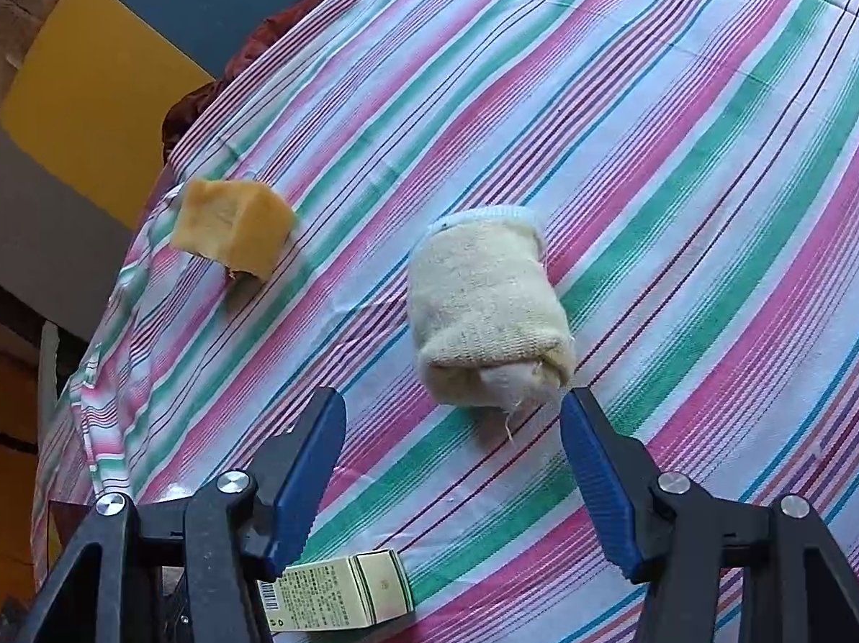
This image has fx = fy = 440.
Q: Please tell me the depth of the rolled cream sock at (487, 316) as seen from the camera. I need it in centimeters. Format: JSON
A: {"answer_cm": 13.6}
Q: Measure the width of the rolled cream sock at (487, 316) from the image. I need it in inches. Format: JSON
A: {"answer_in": 2.0}
